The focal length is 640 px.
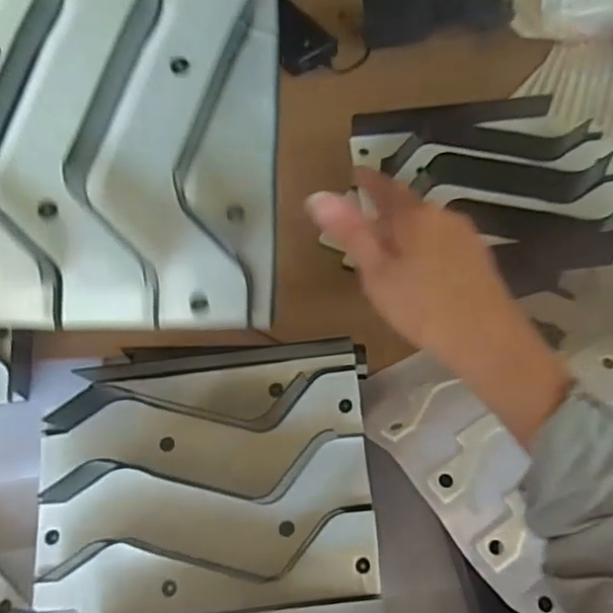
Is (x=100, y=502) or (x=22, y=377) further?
(x=22, y=377)

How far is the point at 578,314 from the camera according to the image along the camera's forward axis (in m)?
0.608

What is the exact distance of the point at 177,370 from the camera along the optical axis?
53.7 centimetres

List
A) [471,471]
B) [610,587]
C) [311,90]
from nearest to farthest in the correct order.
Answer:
[610,587] → [471,471] → [311,90]

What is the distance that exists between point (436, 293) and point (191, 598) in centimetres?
32.5

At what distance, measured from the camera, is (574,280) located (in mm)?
610

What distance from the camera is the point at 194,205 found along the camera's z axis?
1.298 ft

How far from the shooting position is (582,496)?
10.30 inches

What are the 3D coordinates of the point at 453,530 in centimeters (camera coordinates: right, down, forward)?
(10.3, 15.7, 44.5)

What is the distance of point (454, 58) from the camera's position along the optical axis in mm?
785

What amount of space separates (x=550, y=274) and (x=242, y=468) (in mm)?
335

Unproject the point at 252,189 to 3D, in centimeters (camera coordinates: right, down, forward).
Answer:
(-3.3, -7.2, 39.8)

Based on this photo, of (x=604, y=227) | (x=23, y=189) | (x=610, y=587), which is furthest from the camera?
(x=604, y=227)

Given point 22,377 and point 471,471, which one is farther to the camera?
point 22,377

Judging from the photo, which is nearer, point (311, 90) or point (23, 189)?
point (23, 189)

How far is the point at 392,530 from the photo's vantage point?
515 mm

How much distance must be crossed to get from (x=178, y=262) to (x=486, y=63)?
0.551 meters

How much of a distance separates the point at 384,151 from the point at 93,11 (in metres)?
0.329

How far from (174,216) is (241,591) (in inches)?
11.14

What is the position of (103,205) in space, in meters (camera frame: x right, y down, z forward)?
(-0.119, -0.059, 0.388)

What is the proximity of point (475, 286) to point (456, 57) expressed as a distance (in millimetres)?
579

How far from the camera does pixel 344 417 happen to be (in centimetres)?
51.2

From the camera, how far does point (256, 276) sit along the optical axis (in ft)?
1.302
